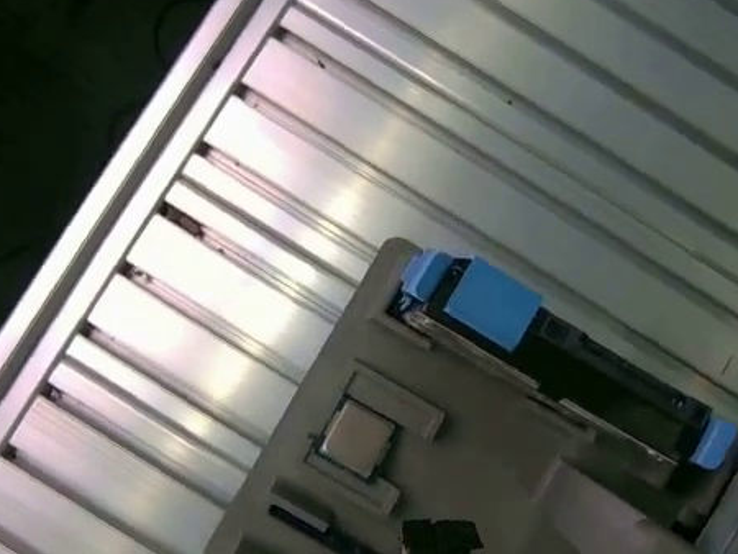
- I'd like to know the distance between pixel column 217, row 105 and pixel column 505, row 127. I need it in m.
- 0.165 m
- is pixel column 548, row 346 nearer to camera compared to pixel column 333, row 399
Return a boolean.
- True
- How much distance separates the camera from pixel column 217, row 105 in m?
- 0.375 m
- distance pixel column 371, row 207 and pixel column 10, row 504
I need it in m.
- 0.258 m
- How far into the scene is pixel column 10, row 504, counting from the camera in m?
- 0.358 m
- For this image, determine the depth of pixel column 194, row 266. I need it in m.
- 0.368 m
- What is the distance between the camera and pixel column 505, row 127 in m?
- 0.374 m
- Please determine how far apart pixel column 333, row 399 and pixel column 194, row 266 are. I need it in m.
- 0.108 m
